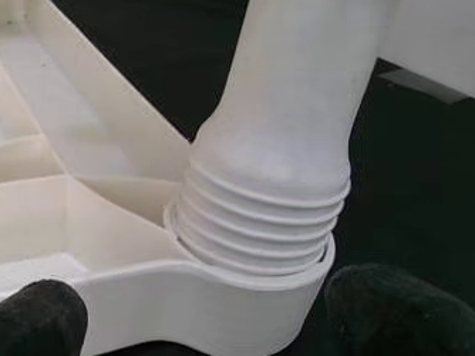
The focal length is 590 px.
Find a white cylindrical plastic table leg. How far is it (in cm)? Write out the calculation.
Position in the image: (255, 210)
Edge pixels: (239, 45), (363, 91)
Size in the image = sqrt((363 - 239)^2 + (91 - 45)^2) = 132 px
True size: about 3.9 cm
Distance = focal length * true size / size in the image = 590 * 3.9 / 132 = 17.4 cm
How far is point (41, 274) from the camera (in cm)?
22.6
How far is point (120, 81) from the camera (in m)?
0.301
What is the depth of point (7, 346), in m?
0.075
